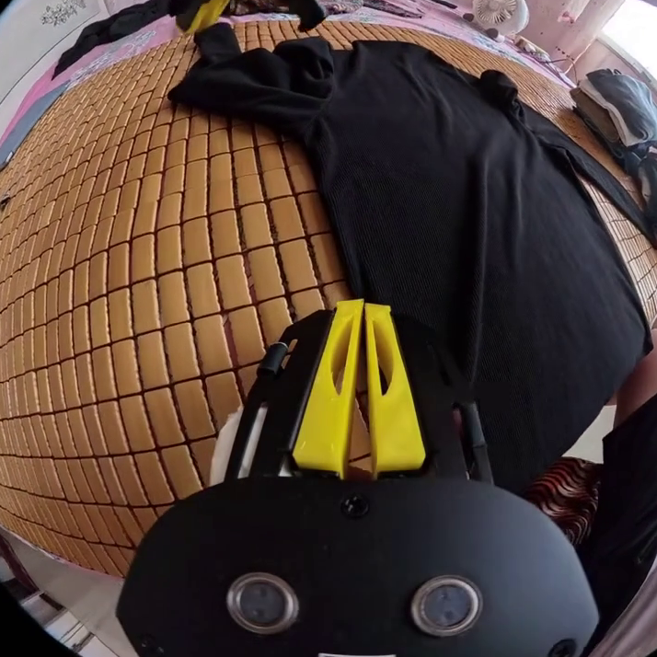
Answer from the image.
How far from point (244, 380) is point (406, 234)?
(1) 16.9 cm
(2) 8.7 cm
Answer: 1
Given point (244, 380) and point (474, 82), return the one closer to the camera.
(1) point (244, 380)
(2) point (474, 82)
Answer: 1
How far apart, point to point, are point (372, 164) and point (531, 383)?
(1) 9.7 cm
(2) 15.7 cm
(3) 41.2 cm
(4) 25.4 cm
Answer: 4
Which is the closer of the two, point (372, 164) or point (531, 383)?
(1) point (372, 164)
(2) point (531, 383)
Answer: 2
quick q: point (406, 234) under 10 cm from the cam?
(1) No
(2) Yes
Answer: 1
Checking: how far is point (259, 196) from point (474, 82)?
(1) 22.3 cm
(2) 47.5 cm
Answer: 2
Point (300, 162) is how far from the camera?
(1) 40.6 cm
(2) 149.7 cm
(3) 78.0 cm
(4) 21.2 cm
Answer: 4
